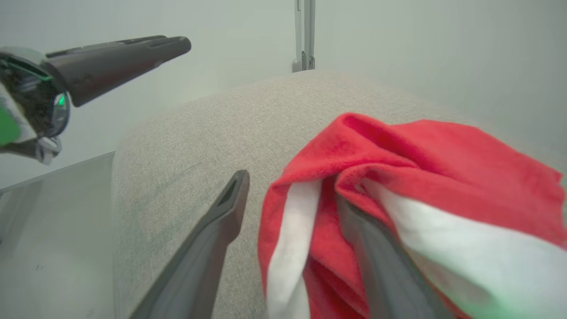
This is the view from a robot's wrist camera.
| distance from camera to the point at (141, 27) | 64.7 centimetres. |
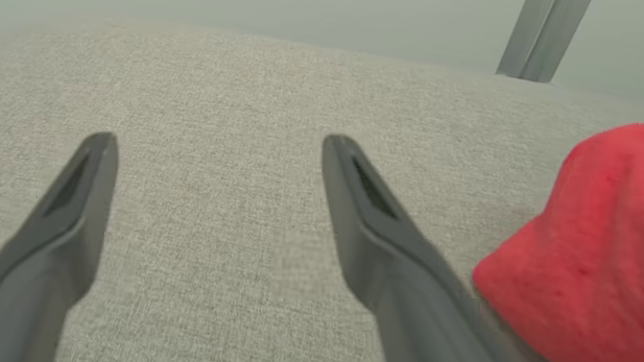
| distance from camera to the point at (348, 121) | 34.9 centimetres. |
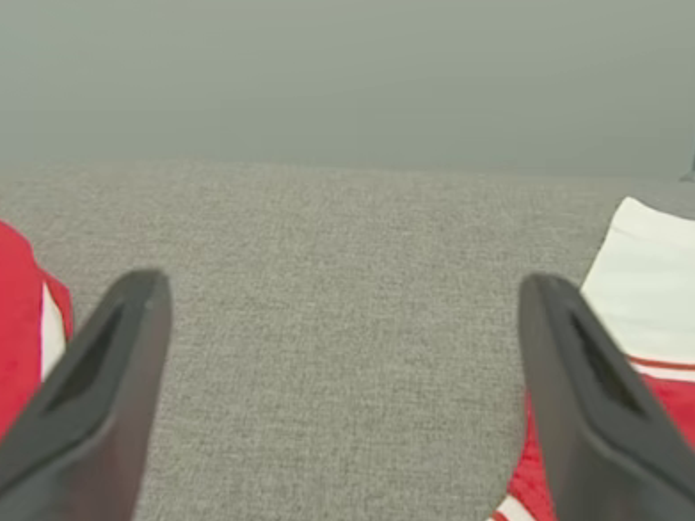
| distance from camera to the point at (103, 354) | 9.2 centimetres. |
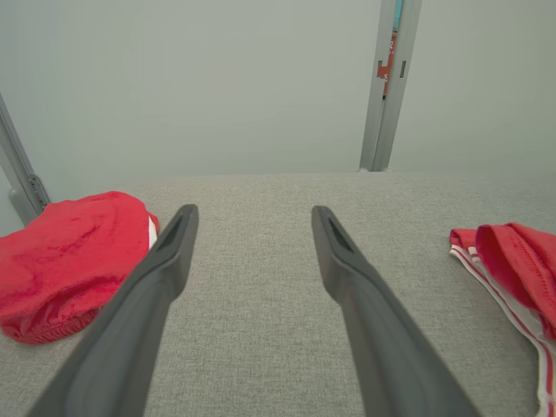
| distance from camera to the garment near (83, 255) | 24.3 centimetres. |
